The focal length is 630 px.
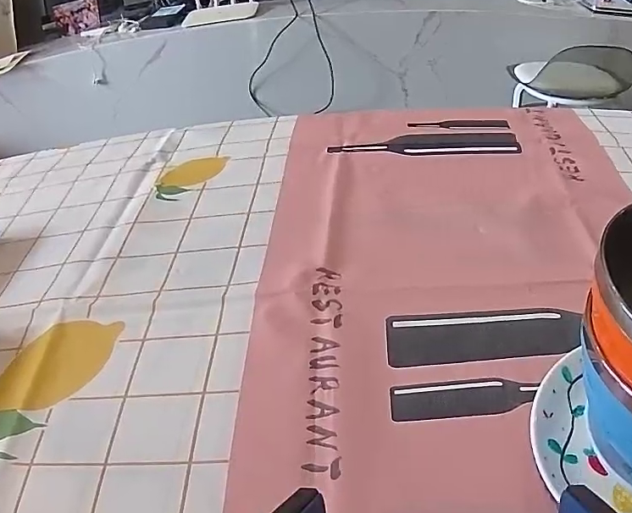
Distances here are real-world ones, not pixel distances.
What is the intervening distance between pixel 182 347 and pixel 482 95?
1.382 meters

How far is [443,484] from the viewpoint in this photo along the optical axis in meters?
0.271

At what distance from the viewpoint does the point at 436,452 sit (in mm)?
287

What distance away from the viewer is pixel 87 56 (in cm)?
157.8

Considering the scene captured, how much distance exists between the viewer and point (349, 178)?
52.4cm

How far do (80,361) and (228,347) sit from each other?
9.8cm

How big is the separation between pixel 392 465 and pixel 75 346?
223 mm

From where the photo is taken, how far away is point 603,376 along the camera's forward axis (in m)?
0.210

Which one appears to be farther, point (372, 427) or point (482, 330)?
point (482, 330)

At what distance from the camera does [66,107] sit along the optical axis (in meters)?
1.653

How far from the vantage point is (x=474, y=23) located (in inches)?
57.94

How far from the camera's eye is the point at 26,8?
68.71 inches

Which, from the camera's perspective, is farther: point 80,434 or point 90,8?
point 90,8

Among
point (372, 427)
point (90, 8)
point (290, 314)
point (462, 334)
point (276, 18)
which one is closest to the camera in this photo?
point (372, 427)

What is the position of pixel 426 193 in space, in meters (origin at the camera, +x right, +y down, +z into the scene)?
(0.086, -0.050, 0.493)

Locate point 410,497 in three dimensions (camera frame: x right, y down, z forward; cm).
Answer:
(4.1, 10.8, 26.8)

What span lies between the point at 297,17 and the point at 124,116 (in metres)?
0.537

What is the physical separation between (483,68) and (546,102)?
281 mm

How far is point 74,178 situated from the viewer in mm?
603

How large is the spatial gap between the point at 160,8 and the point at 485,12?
0.899 m

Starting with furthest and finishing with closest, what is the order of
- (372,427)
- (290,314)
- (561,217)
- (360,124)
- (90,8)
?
(90,8) > (360,124) > (561,217) > (290,314) > (372,427)

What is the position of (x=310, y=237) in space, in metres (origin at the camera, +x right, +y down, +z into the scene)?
(-0.004, -0.014, 0.455)

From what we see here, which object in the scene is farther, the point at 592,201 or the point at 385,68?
the point at 385,68
